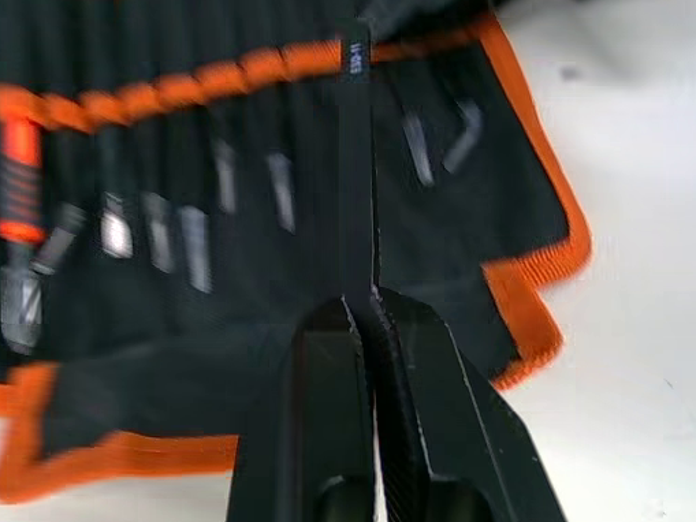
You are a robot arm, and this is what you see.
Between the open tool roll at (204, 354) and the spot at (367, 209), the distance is 7.8 centimetres.
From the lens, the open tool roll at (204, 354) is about 15.7 centimetres away.
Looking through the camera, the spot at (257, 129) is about 18.2 centimetres away.
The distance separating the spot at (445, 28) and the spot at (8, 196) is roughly 15.8 centimetres.
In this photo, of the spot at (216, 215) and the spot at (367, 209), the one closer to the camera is the spot at (367, 209).
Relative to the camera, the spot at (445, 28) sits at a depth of 18.7 centimetres.
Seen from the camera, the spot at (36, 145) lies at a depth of 17.7 centimetres.
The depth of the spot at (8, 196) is 16.8 centimetres.
